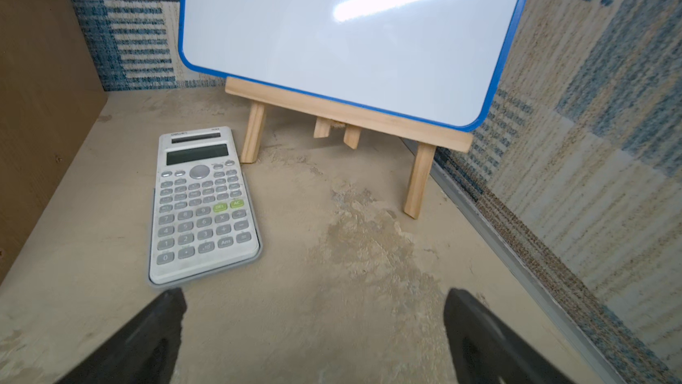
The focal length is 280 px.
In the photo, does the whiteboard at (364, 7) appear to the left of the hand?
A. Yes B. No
B. No
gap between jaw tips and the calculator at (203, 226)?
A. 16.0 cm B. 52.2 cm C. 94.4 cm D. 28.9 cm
A. 16.0 cm
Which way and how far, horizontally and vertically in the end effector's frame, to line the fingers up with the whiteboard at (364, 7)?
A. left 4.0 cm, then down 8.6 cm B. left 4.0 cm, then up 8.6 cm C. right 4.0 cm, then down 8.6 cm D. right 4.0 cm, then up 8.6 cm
D. right 4.0 cm, then up 8.6 cm
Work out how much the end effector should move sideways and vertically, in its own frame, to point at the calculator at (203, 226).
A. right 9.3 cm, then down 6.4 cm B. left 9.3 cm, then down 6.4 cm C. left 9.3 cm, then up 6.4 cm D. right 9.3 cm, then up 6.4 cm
B. left 9.3 cm, then down 6.4 cm
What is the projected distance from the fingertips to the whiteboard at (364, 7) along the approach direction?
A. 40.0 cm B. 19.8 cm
B. 19.8 cm
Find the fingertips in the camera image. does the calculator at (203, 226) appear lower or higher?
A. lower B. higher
B. higher
